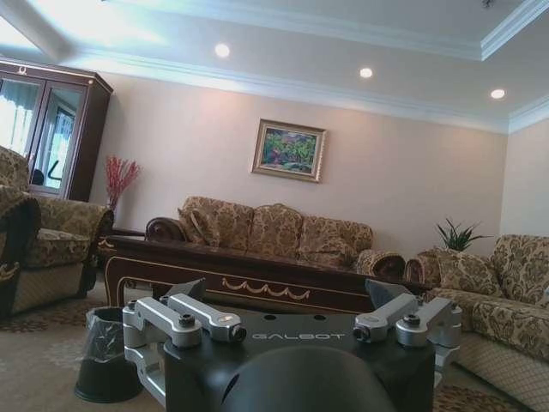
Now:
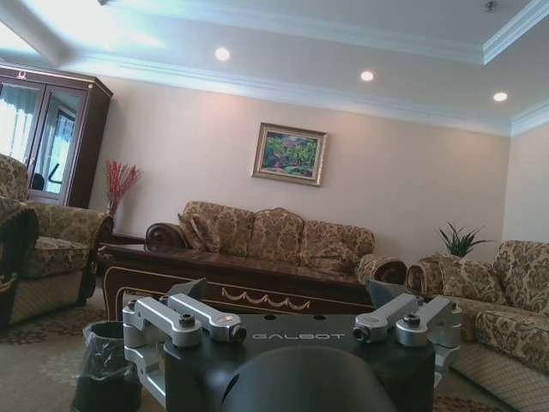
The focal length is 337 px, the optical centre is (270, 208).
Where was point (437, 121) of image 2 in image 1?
[435, 118]
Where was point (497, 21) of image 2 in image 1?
[495, 17]
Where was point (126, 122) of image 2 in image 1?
[126, 118]
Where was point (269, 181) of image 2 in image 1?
[269, 177]
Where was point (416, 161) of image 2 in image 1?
[414, 158]
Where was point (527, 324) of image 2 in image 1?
[523, 313]
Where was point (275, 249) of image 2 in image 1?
[275, 244]
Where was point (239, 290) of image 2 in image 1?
[239, 280]
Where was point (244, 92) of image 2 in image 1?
[244, 88]
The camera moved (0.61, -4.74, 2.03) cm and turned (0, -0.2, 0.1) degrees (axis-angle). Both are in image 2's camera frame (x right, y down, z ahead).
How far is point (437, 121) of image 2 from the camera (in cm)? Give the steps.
Match in image 1: (435, 118)
Lens distortion: small
Without the rotation = (435, 118) rotated by (0, 0.2, -0.1) degrees = (436, 118)
Shift in y = 118 - 121 = -3 px, too small to triangulate
Depth ≈ 392.7 cm
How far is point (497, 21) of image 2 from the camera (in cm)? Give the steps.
Match in image 1: (495, 17)
Lens distortion: small
Without the rotation = (495, 17) rotated by (0, 0.2, -0.1) degrees = (496, 16)
Shift in y = 16 - 21 = -5 px, too small to triangulate
Depth ≈ 261.5 cm
